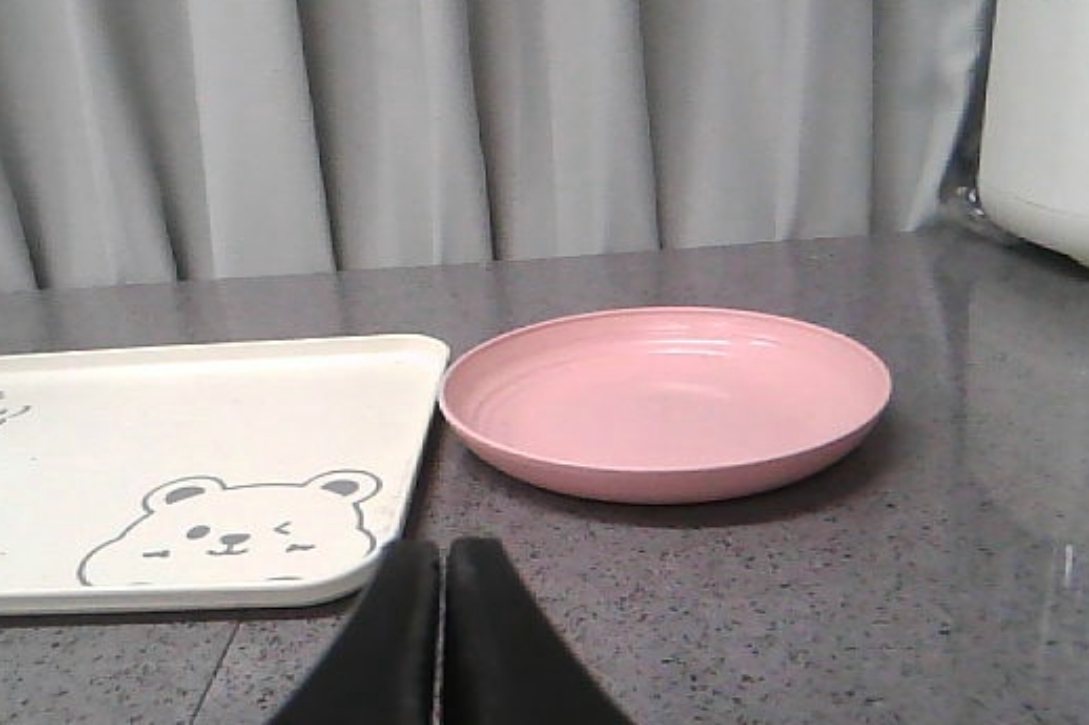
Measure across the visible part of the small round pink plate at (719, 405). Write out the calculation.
True size ≈ 18.6 cm
Edges: (442, 405), (884, 405)
Apparent size = 884 - 442 = 442 px
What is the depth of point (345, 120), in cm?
81.0
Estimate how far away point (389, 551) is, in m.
0.110
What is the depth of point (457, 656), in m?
0.095
